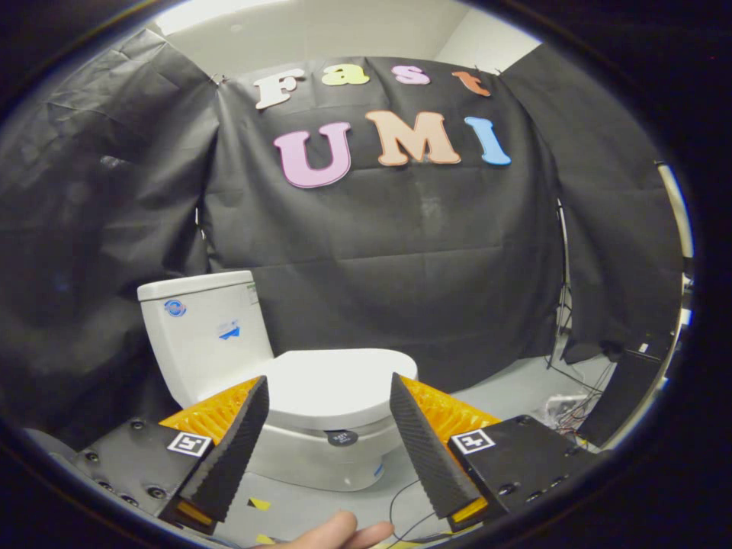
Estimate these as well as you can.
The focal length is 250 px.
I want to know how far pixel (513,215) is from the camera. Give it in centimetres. 81.3
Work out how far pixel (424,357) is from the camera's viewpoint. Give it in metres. 0.858
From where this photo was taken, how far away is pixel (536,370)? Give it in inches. 32.0
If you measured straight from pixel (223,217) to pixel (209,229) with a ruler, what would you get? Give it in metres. 0.078
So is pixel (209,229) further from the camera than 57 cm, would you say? yes
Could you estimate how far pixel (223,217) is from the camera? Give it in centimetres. 82.6
